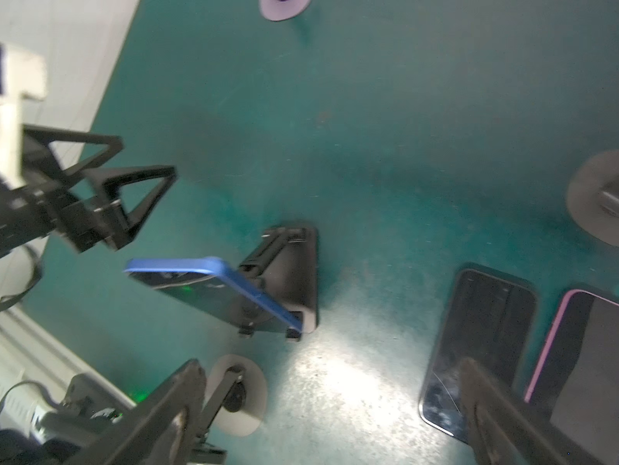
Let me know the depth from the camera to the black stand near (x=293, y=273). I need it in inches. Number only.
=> 12.4
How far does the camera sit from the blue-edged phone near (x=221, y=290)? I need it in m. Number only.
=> 0.176
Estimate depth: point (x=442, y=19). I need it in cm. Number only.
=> 29.6
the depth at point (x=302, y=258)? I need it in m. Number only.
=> 0.314
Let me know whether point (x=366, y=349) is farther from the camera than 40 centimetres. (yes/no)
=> No.
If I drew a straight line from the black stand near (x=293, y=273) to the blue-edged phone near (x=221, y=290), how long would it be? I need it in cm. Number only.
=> 14.6
